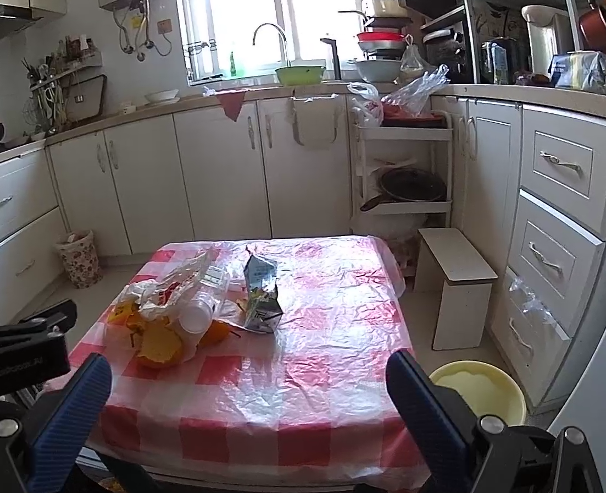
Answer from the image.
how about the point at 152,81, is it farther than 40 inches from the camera yes
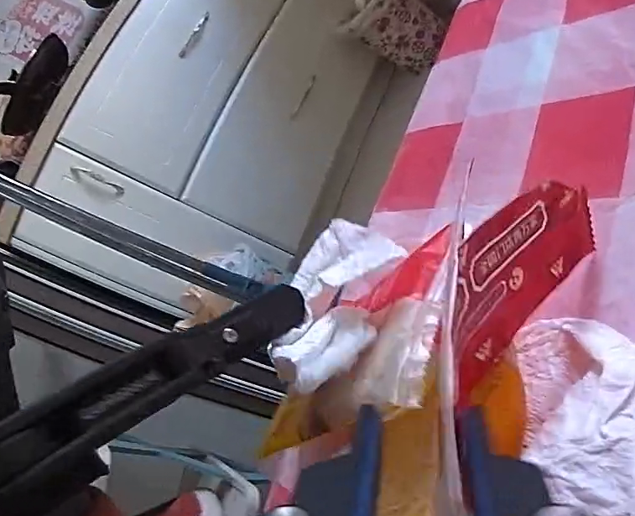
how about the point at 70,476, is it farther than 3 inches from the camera yes
